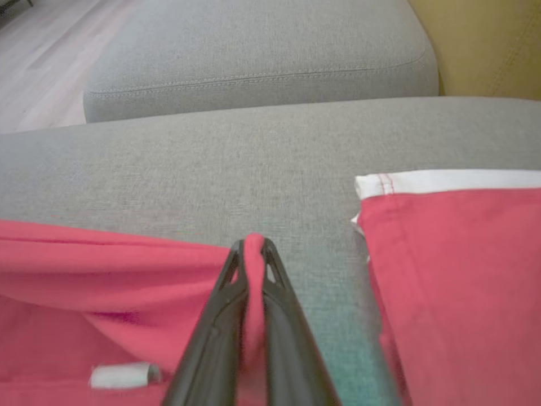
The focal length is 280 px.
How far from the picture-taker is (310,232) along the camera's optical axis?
0.172 m

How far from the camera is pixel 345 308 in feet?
0.466

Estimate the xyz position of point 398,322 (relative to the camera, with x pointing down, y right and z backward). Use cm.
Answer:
(4.6, 4.9, -10.6)

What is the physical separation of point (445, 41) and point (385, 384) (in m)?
0.469

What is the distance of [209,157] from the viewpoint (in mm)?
228

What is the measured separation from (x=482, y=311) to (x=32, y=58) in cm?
209.6

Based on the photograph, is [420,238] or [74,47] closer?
[420,238]

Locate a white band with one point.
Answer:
(489, 180)

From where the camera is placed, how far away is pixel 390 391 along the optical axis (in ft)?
0.391

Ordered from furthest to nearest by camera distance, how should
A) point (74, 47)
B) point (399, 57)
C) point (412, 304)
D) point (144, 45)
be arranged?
1. point (74, 47)
2. point (144, 45)
3. point (399, 57)
4. point (412, 304)

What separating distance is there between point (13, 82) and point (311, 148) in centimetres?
177.3

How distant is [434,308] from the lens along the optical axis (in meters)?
0.105

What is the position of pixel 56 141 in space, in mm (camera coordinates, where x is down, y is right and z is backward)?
(-65, -222, -274)

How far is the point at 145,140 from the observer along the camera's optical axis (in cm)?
25.9

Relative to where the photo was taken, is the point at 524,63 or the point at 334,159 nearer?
the point at 334,159

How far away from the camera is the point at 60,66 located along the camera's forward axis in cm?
131.8

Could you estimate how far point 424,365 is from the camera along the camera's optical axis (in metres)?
0.096

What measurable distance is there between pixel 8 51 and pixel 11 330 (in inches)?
89.42
